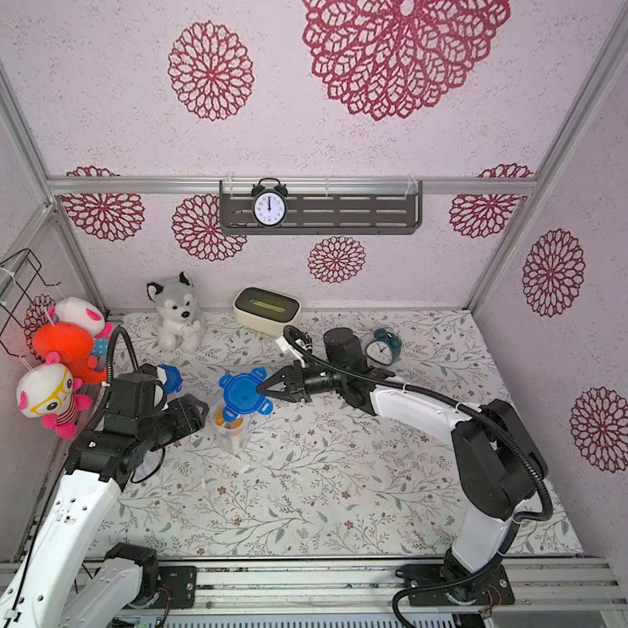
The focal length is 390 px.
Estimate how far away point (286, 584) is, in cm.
76.8
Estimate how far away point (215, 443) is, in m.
0.946
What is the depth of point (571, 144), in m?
0.860
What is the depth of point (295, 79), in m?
0.791
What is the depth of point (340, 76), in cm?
78.9
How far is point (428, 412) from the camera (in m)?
0.569
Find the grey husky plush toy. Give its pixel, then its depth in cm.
(178, 304), 100.7 cm
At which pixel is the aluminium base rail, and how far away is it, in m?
(578, 583), 0.772 m
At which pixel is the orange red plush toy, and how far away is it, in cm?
(70, 341), 90.7 cm
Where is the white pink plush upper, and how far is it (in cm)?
(68, 309), 95.7 cm
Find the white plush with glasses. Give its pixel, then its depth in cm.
(47, 390), 81.2 cm
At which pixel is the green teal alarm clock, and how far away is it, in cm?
(383, 348), 107.5 cm
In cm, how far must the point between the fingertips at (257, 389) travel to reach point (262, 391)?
1.8
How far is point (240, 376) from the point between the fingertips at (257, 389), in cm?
4.5
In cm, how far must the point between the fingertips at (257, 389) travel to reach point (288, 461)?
23.2
